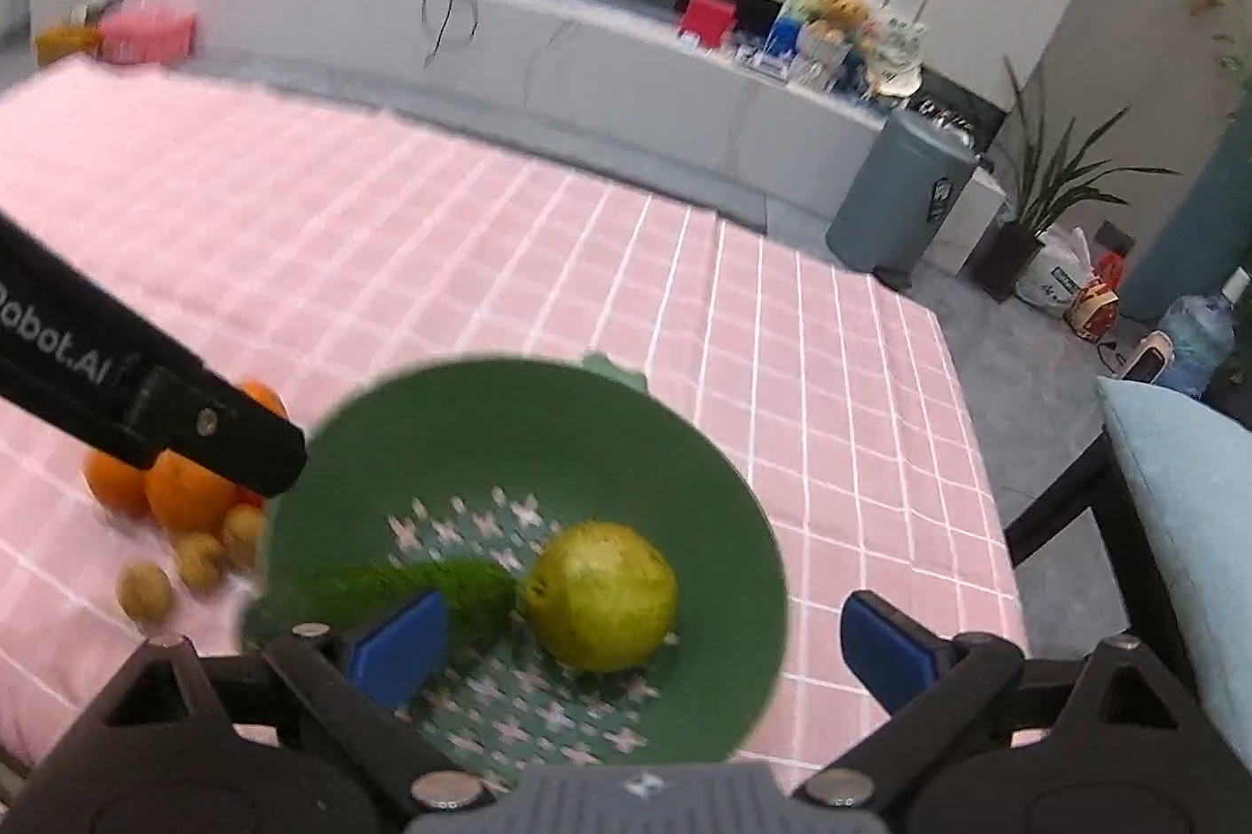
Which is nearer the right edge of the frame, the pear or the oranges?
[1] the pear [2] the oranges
1
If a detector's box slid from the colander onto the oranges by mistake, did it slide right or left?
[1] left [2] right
1
